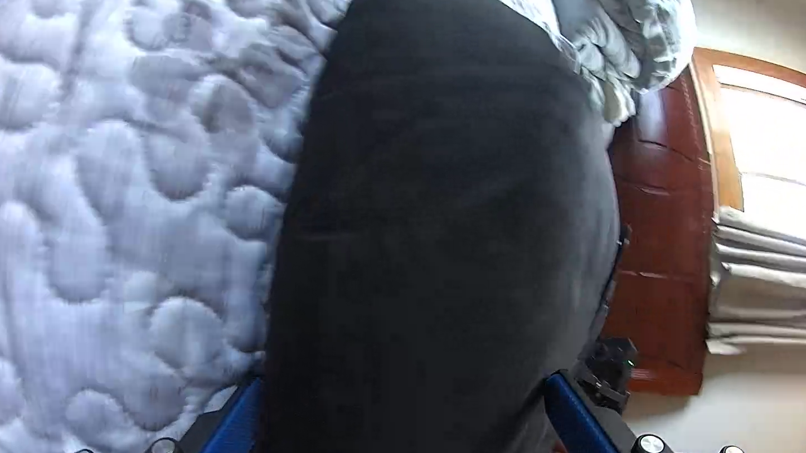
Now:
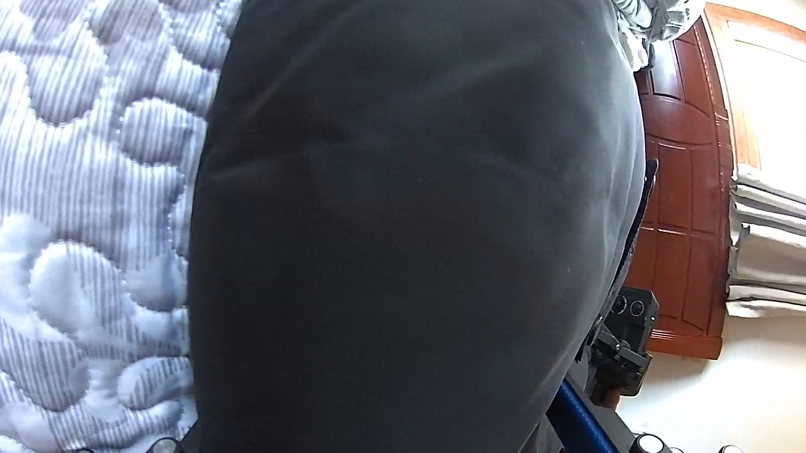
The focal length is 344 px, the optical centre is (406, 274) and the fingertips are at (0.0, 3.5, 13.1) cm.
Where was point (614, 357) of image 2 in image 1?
[595, 395]
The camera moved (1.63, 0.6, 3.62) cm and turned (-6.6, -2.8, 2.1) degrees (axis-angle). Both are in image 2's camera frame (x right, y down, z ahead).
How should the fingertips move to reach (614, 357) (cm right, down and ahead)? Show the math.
Same point in image 1: (595, 395)
Lens distortion: too large to triangulate
Depth by eye ≈ 28.4 cm
Right of the camera ≈ 20.3 cm
Down from the camera ≈ 8.1 cm
Offset = (right, down, depth) - fingertips = (20.3, 8.1, 28.4) - (0.0, 3.5, 13.1) = (20.3, 4.6, 15.3) cm
Between the fingers? no
